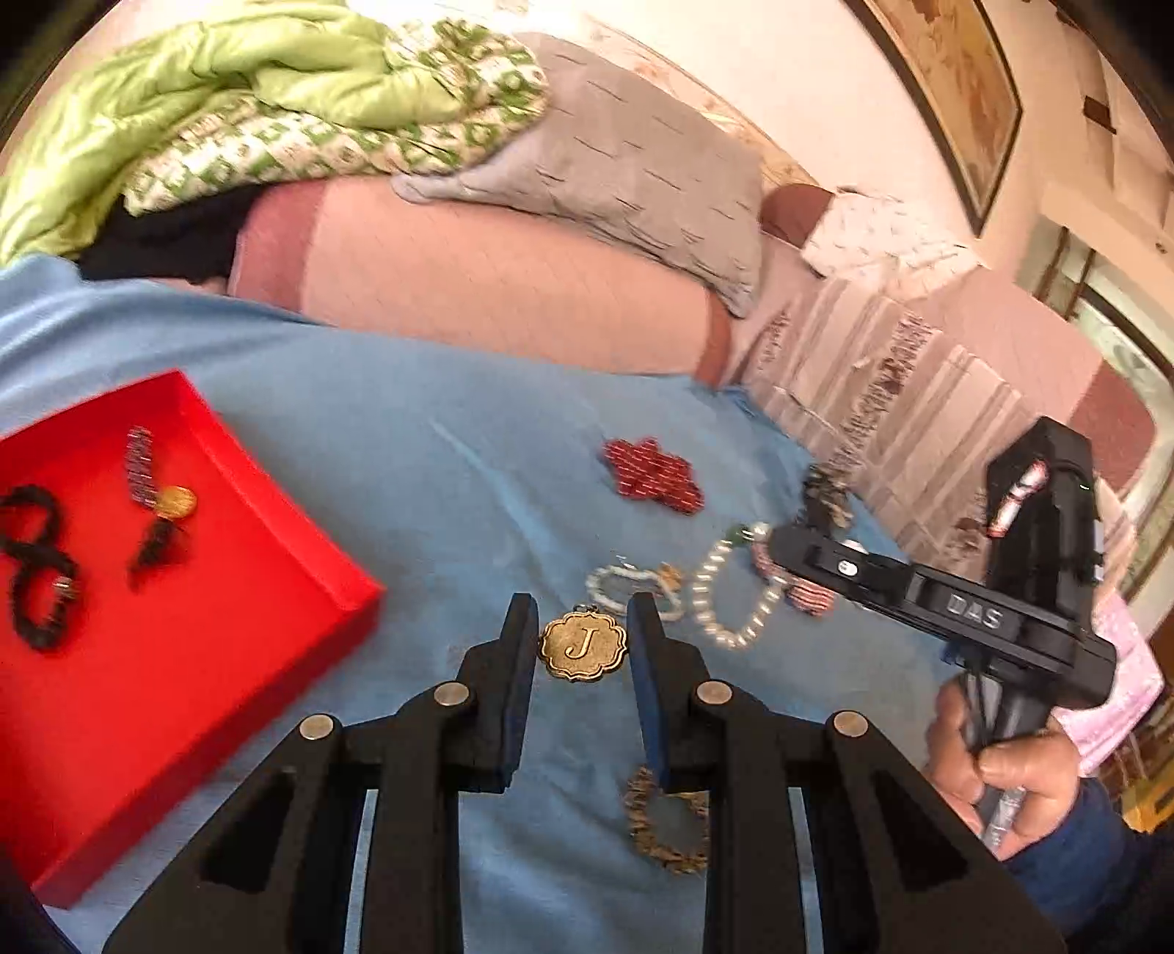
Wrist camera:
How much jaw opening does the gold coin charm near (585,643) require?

around 2.2 centimeters

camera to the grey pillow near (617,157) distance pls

around 53.0 centimeters

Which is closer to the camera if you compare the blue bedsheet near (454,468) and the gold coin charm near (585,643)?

the gold coin charm

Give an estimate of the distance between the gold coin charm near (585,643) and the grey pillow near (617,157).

around 67.6 centimeters

